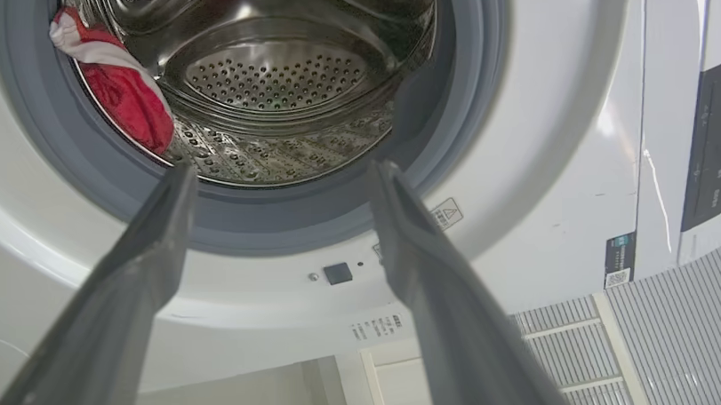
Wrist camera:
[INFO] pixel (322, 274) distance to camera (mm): 424
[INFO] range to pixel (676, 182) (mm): 379
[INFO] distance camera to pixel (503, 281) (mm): 425
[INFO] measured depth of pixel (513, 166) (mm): 364
